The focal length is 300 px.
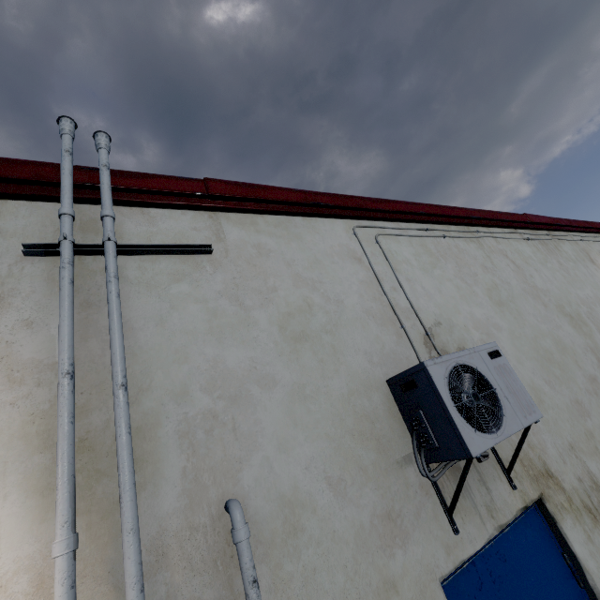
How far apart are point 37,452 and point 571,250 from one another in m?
6.91

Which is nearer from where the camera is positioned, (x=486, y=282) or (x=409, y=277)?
(x=409, y=277)

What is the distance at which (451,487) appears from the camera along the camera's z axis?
189cm

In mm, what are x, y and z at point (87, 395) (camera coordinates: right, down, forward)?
(-997, 447, 1409)

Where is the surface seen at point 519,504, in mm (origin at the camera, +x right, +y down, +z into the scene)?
(1481, 1380, 2021)

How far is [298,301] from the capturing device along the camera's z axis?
2191 millimetres

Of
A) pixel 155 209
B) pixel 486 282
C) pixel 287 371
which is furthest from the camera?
pixel 486 282

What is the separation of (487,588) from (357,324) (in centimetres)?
170

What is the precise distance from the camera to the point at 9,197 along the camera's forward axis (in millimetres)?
1734

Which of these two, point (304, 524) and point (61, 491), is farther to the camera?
point (304, 524)

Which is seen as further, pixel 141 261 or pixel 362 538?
pixel 141 261

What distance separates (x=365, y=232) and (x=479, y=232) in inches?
79.8

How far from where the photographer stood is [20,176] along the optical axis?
1.76 meters

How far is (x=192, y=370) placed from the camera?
5.41ft

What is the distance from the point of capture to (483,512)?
1.89 m

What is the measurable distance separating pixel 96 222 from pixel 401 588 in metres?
2.66

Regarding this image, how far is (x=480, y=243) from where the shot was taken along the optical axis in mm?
3834

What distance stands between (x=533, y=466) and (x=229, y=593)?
2277 millimetres

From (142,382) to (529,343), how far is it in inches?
138

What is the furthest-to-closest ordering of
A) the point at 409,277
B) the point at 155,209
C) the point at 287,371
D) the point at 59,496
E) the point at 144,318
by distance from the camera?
1. the point at 409,277
2. the point at 155,209
3. the point at 287,371
4. the point at 144,318
5. the point at 59,496

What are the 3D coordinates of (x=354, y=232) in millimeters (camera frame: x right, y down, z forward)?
(523, -648, 2861)

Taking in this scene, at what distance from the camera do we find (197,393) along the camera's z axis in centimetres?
160

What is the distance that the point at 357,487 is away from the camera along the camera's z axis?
1668mm
